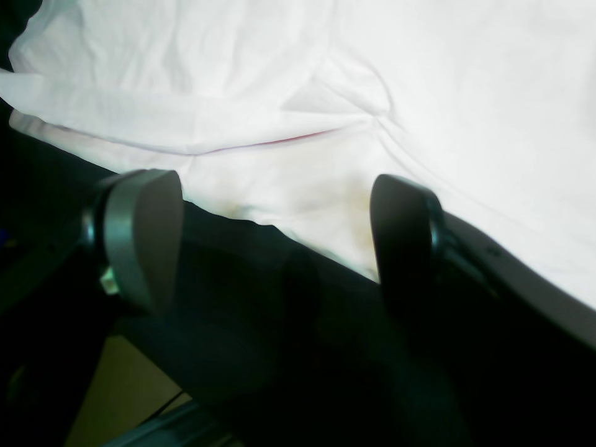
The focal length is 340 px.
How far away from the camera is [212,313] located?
0.252 meters

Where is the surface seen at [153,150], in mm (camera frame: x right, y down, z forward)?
(-125, -63, 286)

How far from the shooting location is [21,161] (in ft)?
1.397

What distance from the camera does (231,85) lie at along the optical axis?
9.81 inches

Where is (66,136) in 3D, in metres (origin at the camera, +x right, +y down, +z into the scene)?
(-0.260, -0.098, 0.362)

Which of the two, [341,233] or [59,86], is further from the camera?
[59,86]

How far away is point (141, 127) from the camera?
295 millimetres

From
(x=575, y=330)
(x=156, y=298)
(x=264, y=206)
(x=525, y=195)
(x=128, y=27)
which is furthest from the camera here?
(x=128, y=27)

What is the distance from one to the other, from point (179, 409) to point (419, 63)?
36.6 cm

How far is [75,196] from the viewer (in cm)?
35.5

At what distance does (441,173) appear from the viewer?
0.578 feet

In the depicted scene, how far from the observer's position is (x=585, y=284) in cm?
14.9

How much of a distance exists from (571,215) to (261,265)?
16.6cm

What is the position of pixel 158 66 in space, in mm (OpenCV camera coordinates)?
(-125, -140, 293)

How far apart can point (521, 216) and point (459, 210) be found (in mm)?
25

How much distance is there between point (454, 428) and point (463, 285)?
14.1cm

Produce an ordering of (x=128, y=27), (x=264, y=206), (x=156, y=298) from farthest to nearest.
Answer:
1. (x=128, y=27)
2. (x=264, y=206)
3. (x=156, y=298)

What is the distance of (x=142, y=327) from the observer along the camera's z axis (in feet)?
0.959

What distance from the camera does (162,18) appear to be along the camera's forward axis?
0.294 metres

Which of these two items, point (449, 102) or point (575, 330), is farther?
point (449, 102)

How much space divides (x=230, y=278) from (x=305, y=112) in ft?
0.415

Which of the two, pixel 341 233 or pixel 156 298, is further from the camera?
pixel 341 233

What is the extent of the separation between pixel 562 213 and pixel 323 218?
112 mm
